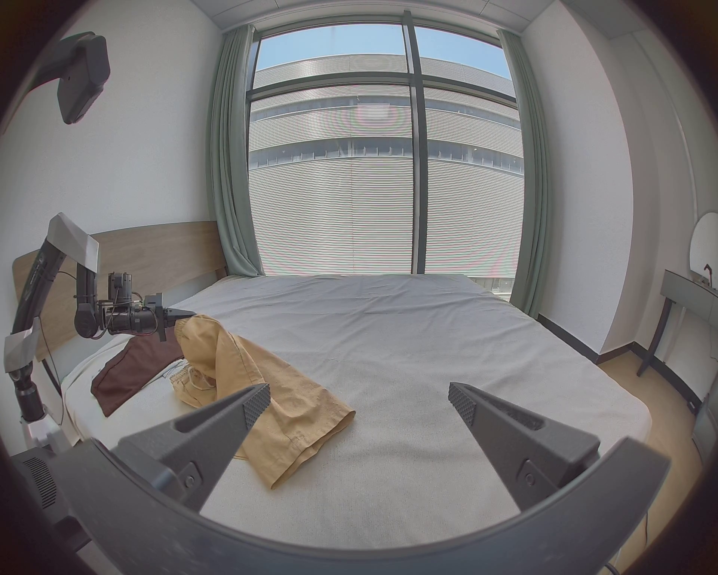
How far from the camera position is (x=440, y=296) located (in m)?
0.99

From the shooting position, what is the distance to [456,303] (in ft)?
2.93

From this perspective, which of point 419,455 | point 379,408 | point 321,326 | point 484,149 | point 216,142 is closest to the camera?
point 419,455

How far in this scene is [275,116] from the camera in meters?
1.20

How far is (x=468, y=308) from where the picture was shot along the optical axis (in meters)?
0.83

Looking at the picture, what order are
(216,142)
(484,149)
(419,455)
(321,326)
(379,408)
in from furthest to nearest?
(484,149), (216,142), (321,326), (379,408), (419,455)

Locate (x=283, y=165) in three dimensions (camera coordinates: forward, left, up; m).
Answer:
(1.325, 0.593, 0.970)

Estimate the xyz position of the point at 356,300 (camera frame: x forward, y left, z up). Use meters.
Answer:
(0.953, 0.007, -0.065)

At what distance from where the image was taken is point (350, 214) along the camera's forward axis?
4.822ft

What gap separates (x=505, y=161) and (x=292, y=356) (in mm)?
2012

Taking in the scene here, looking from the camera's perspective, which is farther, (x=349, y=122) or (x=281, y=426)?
(x=349, y=122)

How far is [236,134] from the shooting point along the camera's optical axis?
1.08 m

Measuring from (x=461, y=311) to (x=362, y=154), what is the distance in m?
1.33

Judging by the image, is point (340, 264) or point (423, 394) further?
point (340, 264)

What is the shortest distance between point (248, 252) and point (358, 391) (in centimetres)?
143.2

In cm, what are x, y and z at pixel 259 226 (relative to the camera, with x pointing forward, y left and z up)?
(144.9, 81.5, 50.0)

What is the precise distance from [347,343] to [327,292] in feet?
1.70

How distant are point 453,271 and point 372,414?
4.633ft

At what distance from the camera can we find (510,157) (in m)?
1.18

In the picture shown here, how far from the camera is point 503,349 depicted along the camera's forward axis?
1.683 ft

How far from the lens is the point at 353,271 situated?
1.60 metres

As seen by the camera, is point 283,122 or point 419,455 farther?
point 283,122

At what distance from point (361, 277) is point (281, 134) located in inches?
52.88
